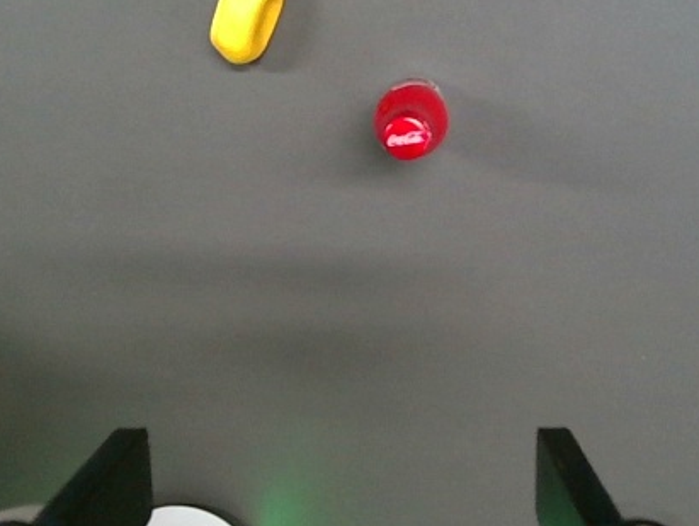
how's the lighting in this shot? it's fairly dim and soft, with faint shadows and a greenish glow near the bottom.
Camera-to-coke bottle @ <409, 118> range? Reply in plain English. 37.0 centimeters, roughly.
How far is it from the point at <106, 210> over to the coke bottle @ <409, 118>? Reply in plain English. The distance is about 34.3 centimeters.
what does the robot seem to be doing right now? it seems to be holding its open gripper above a grey surface, maybe about to pick something up.
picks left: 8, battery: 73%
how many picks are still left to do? 8 picks left
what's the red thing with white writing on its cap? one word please bottle
